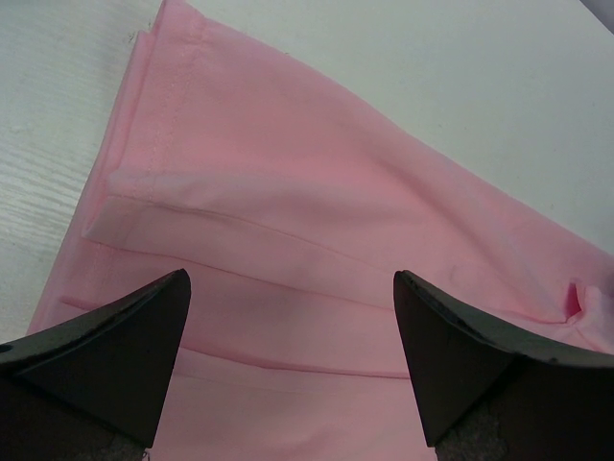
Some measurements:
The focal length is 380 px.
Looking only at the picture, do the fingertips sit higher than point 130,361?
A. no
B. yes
B. yes
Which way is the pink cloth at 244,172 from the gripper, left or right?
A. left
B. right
A. left
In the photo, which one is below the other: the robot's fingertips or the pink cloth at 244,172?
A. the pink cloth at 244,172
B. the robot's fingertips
B. the robot's fingertips
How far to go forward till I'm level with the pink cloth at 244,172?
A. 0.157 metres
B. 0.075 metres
B. 0.075 metres
